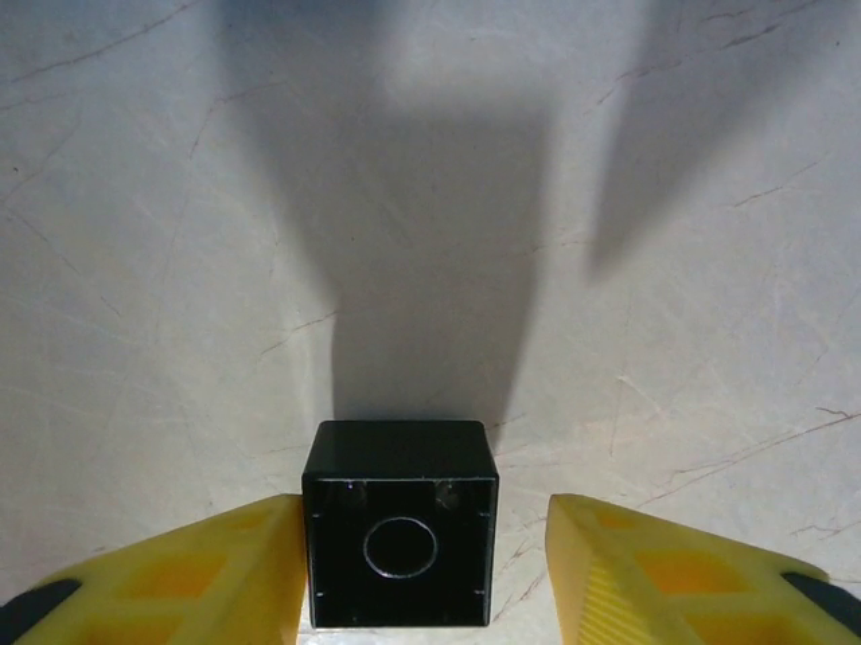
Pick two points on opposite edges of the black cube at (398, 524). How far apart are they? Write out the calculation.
Real size ≈ 3.1 cm
Edge pixels: (306, 524), (494, 524)
Size in the image = 494 - 306 = 188 px
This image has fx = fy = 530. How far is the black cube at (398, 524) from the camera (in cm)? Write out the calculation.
Distance from the camera = focal length * real size / size in the image = 530 * 3.1 / 188 = 8.7 cm
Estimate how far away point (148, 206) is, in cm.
9.4
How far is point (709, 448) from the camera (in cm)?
11.2
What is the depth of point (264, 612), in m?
0.068
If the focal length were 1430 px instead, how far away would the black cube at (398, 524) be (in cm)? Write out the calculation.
Distance from the camera = focal length * real size / size in the image = 1430 * 3.1 / 188 = 23.6 cm
